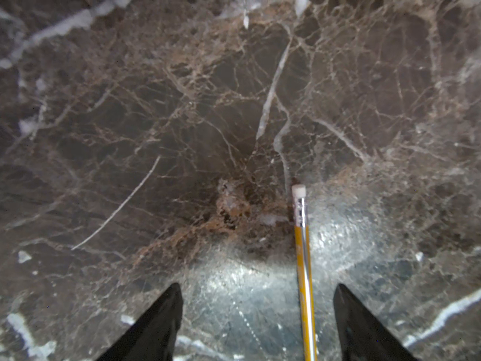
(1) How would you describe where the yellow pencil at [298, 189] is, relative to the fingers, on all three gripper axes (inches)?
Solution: Right 0.8 inches, up 1.5 inches, forward 1.1 inches.
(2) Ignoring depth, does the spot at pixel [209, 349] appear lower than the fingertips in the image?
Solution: Yes.
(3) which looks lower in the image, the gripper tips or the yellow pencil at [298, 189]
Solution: The gripper tips.
